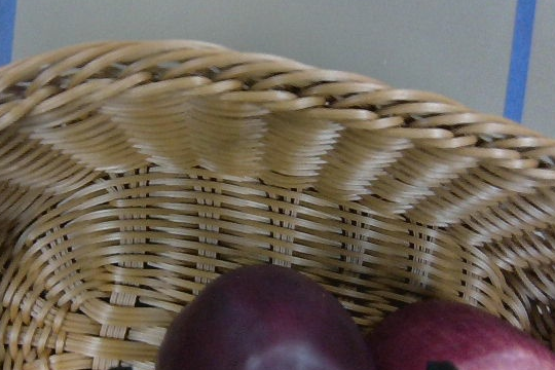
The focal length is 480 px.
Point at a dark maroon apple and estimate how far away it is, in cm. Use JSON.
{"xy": [265, 366], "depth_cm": 14.4}
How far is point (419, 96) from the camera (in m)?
0.155
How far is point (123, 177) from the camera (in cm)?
20.2
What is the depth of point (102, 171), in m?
0.196
